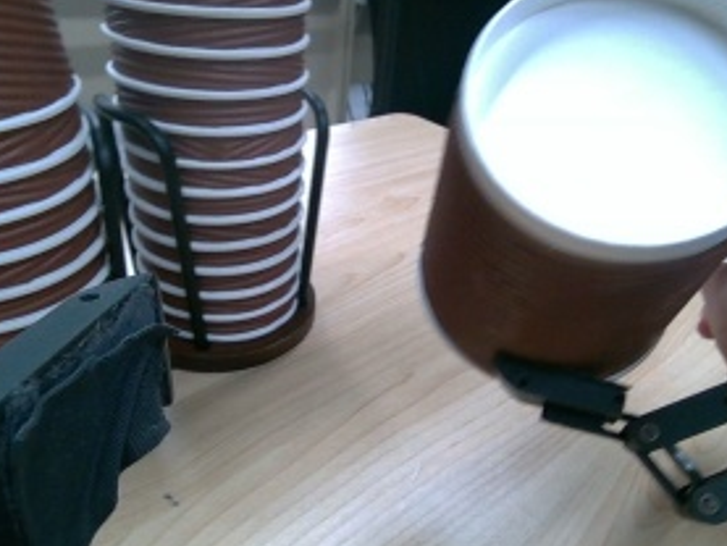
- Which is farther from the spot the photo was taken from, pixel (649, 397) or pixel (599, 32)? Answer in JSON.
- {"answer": "pixel (649, 397)"}
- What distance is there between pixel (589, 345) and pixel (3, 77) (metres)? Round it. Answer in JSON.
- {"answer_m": 0.19}
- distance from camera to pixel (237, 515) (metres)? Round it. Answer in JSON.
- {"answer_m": 0.23}
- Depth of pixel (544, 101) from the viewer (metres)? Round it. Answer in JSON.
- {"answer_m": 0.14}
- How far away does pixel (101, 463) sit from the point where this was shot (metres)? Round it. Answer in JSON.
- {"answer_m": 0.07}
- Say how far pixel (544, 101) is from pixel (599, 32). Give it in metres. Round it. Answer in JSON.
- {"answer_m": 0.02}
